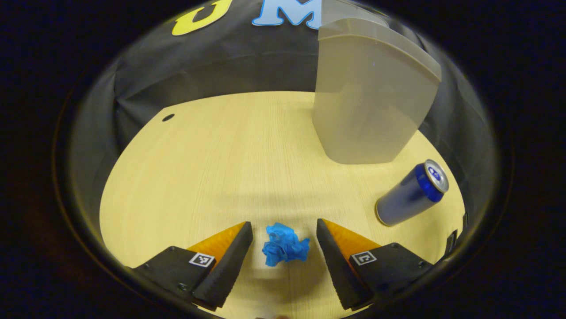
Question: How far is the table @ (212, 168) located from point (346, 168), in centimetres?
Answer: 24.2

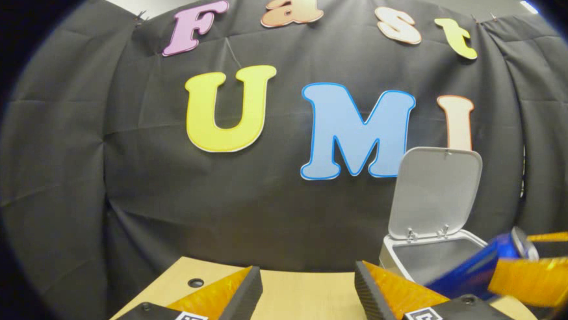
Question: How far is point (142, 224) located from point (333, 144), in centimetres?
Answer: 83.8

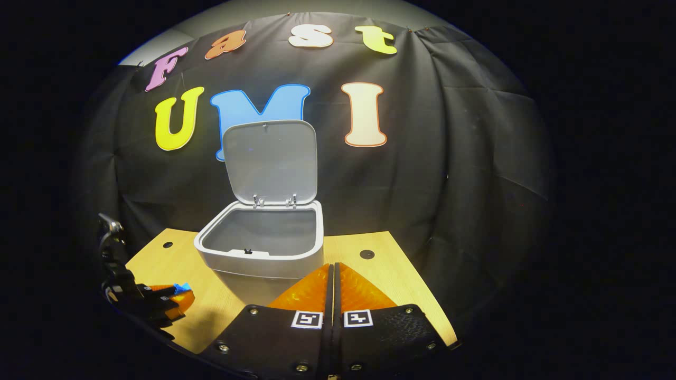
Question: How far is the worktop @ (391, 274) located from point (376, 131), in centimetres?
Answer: 57.3

